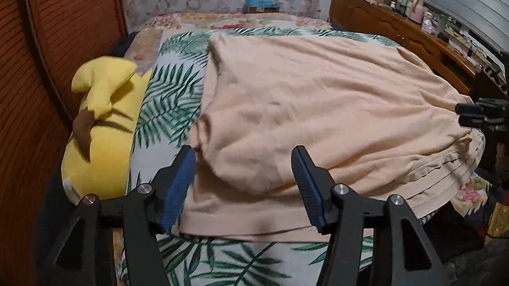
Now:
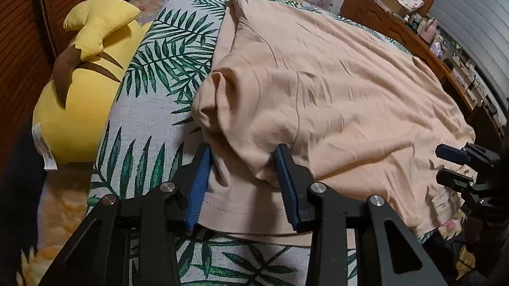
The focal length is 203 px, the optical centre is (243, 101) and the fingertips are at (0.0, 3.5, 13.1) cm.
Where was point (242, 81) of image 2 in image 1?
[216, 122]
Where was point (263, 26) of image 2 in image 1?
[239, 67]
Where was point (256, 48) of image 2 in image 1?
[233, 90]
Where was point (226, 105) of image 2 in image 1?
[206, 142]
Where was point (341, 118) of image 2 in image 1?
[308, 135]
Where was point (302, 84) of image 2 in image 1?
[268, 114]
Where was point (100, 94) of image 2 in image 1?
[118, 145]
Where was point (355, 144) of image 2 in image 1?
[322, 156]
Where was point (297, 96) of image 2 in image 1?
[264, 125]
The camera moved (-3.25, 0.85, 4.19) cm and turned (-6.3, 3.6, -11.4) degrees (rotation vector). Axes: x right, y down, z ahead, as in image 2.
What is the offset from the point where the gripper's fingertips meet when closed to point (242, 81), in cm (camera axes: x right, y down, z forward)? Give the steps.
Same point in image 1: (216, 122)
Lens distortion: small
With the camera's turn undone = (216, 122) rotated by (6.3, -3.6, 11.4) degrees = (202, 93)
Disparity in x = 202 - 242 = -40 px
Pixels from centre = 202 - 243 = -41 px
Depth = (focal length × move right - pixels from centre × move ahead) / disparity = (203 × (-3.25) - (-41) × 4.19) / (-40) = (-659.75 - (-171.79)) / (-40) = -487.96 / (-40) = 12.2 cm
Right of the camera = (x - centre x) × depth / focal length = (242 - 243) × 12.2 / 203 = -0.1 cm
Down from the camera = (y - centre y) × depth / focal length = (81 - 101) × 12.2 / 203 = -1.2 cm
Offset = (right, down, depth) - fingertips = (-0.1, -1.2, 12.2) - (0.0, 3.5, 13.1) = (-0.1, -4.7, -0.9) cm
Between the fingers? no
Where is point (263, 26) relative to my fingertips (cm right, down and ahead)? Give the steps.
Same point in image 1: (239, 67)
Lens distortion: small
With the camera's turn undone = (239, 67) rotated by (6.3, -3.6, 11.4) degrees = (235, 42)
Disparity in x = 235 - 263 = -28 px
Pixels from centre = 235 - 243 = -8 px
Depth = (focal length × move right - pixels from centre × move ahead) / disparity = (203 × (-3.25) - (-8) × 4.19) / (-28) = (-659.75 - (-33.52)) / (-28) = -626.23 / (-28) = 22.4 cm
Right of the camera ≈ 2.3 cm
Down from the camera ≈ -8.7 cm
Offset = (right, down, depth) - fingertips = (2.3, -8.7, 22.4) - (0.0, 3.5, 13.1) = (2.3, -12.2, 9.3) cm
Between the fingers? no
